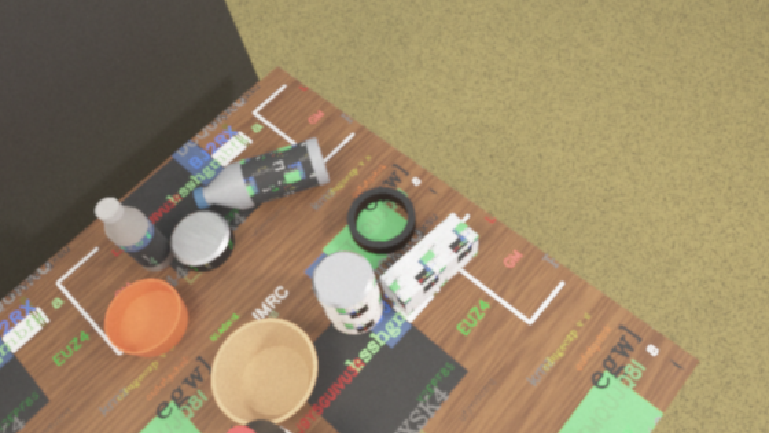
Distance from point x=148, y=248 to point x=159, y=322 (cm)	10.3
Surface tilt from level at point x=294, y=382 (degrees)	0
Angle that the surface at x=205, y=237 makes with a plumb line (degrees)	90
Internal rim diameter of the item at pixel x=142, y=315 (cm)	9.8
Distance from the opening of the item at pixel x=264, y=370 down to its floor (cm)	5.1
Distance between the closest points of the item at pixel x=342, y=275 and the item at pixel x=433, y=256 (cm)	0.7
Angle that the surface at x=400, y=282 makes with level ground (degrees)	1
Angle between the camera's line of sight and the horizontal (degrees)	61
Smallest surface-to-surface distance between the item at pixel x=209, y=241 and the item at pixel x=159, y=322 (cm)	3.5
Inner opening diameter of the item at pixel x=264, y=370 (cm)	12.2
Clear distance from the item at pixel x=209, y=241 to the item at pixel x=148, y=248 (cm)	0.7
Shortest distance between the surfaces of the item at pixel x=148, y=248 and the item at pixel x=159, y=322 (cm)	2.8
